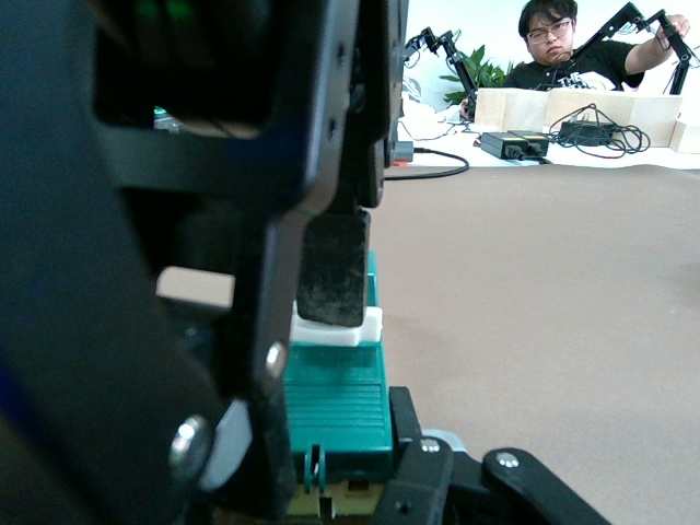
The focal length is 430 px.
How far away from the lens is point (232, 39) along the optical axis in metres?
0.063

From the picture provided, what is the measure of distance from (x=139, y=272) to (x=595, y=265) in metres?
0.314

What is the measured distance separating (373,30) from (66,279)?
8.8cm

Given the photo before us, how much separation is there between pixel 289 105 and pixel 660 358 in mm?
217

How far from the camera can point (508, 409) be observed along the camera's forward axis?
171 millimetres

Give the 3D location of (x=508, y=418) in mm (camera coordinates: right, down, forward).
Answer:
(61, 60, 166)

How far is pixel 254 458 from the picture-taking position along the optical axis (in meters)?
0.081

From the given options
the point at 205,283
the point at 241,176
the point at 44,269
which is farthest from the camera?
the point at 205,283

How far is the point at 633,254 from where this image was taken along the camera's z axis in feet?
1.034

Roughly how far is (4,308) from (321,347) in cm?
12.1

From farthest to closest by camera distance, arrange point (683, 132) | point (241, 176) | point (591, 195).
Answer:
point (683, 132) > point (591, 195) > point (241, 176)

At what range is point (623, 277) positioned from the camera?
280 mm

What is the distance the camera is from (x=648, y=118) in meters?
0.778

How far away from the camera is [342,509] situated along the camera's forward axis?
4.97 inches

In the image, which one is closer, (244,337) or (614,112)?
(244,337)

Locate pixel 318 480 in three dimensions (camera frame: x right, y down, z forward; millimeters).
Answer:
(-10, 60, 118)

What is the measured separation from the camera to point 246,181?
6.6 cm

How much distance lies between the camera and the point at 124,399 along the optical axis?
5.3 cm

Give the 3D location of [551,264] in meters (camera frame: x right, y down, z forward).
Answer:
(0.141, -0.002, 0.299)

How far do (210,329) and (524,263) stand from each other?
27.4 centimetres

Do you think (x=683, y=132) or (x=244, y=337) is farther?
(x=683, y=132)

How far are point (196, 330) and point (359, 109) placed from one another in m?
0.073

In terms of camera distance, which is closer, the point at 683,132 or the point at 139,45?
the point at 139,45
